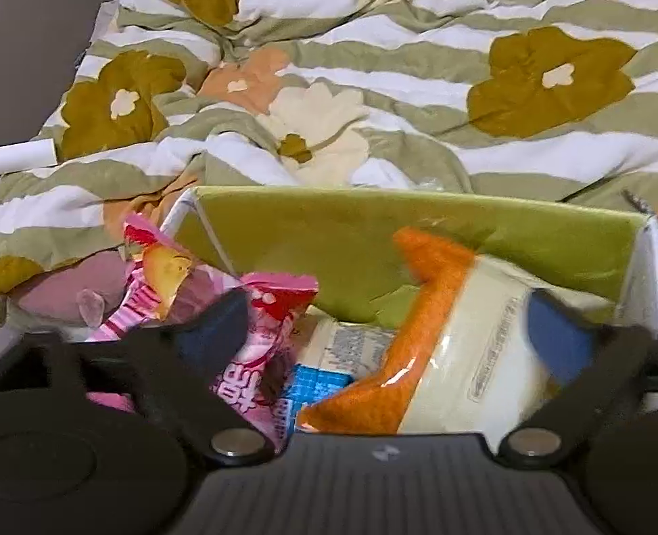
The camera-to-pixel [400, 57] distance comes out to 75 cm.
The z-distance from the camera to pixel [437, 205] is 23 cm.
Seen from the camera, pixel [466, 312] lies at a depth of 18 cm.
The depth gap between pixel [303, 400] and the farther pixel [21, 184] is 54 cm.
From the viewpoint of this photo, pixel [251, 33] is 93 cm away.
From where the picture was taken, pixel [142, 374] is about 8 cm away.
